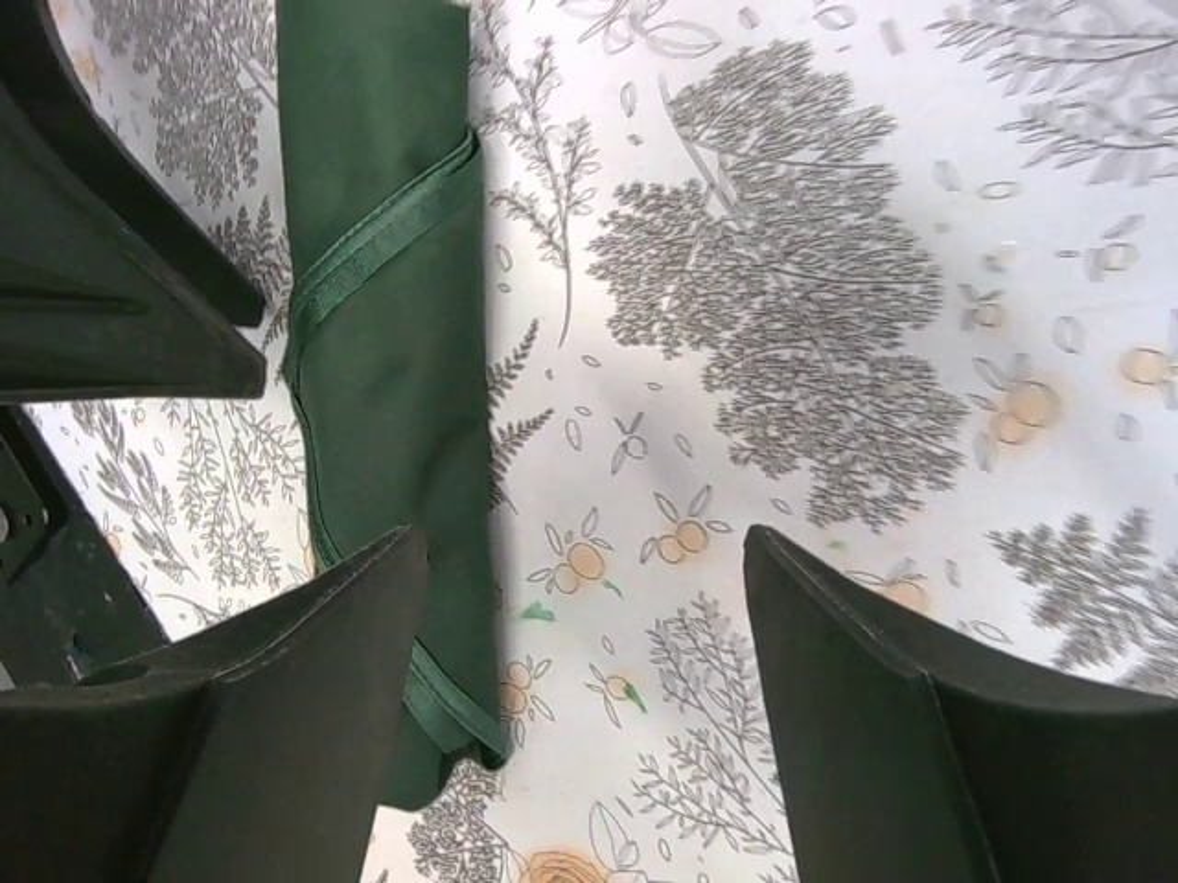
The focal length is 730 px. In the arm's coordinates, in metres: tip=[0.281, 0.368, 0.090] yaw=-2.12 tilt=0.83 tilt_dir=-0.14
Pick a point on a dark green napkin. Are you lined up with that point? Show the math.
Dark green napkin: pixel (381, 368)
Going straight down, the gripper lands at: (682, 485)
Offset right in the image ≈ -0.082 m
Offset up in the image ≈ 0.034 m
Image right, in the arm's axes = (cos(yaw), sin(yaw)) = (cos(-2.12), sin(-2.12)) = (-0.522, -0.853)
Image up, in the arm's axes = (-sin(yaw), cos(yaw)) = (0.853, -0.522)
Move = offset right · image right + offset up · image up = -0.082 · (-0.522, -0.853) + 0.034 · (0.853, -0.522) = (0.072, 0.052) m
Target = tip + move = (0.281, 0.368) + (0.072, 0.052) = (0.353, 0.420) m
Distance to move = √(0.072² + 0.052²) = 0.089 m
Lined up (within 0.02 m)? 0.089 ≥ 0.02, so no
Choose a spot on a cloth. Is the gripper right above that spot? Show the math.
Cloth: pixel (832, 275)
Going straight down, the gripper lands at: (682, 485)
Offset right in the image ≈ 0.040 m
Offset up in the image ≈ 0.060 m
Image right, in the arm's axes = (cos(yaw), sin(yaw)) = (cos(-2.12), sin(-2.12)) = (-0.522, -0.853)
Image up, in the arm's axes = (-sin(yaw), cos(yaw)) = (0.853, -0.522)
Move = offset right · image right + offset up · image up = 0.040 · (-0.522, -0.853) + 0.060 · (0.853, -0.522) = (0.030, -0.065) m
Target = tip + move = (0.281, 0.368) + (0.030, -0.065) = (0.311, 0.303) m
Distance to move = √(0.030² + (-0.065)²) = 0.072 m
Lined up (within 0.02 m)? 0.072 ≥ 0.02, so no
